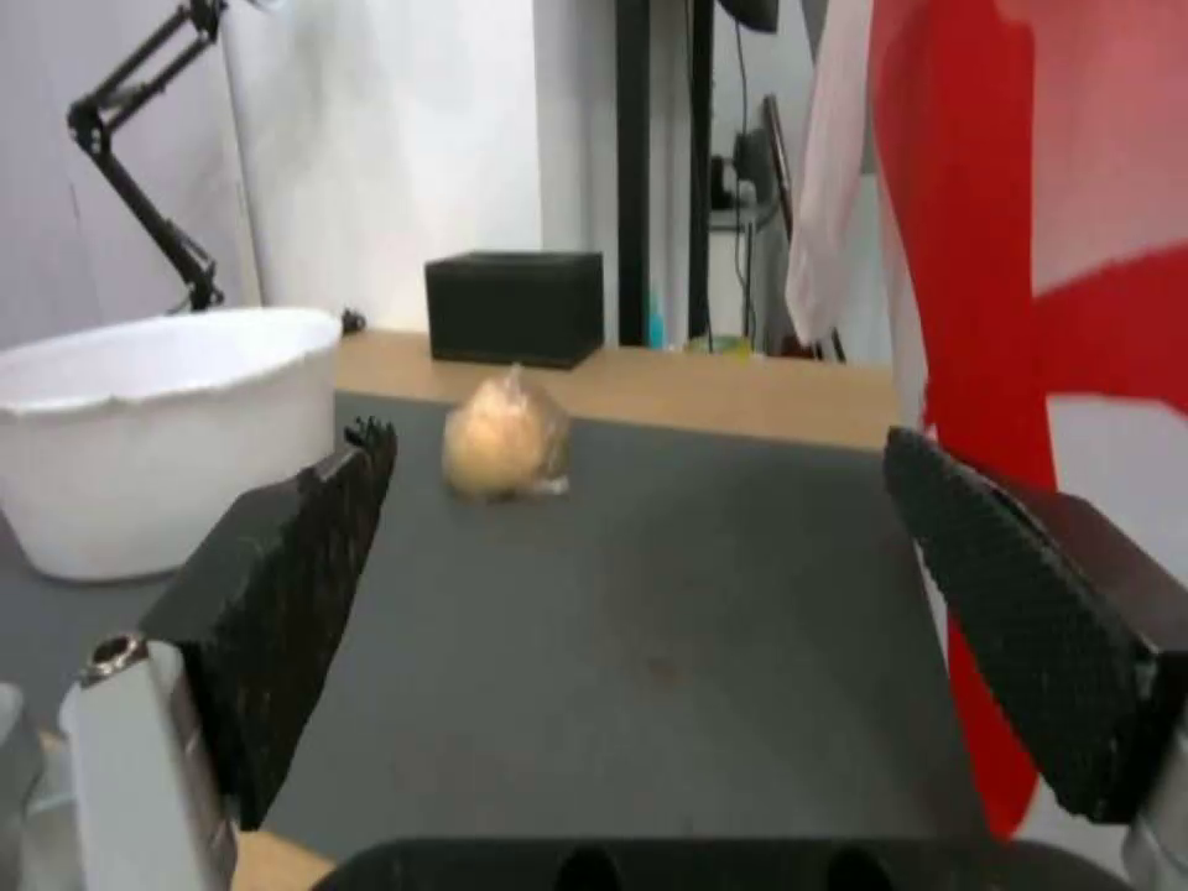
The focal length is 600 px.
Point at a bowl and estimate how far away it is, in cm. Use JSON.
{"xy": [137, 425], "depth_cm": 34.4}
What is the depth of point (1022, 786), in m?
0.187
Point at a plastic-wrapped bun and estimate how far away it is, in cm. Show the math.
Pixel: (505, 447)
Endpoints: (444, 432), (568, 432)
Span in pixels = 568 - 444 = 124 px
Real span ≈ 9.4 cm
Depth = focal length * real span / span in pixels = 600 * 9.4 / 124 = 45.5 cm
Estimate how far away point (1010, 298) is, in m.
0.169
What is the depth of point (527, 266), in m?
0.724
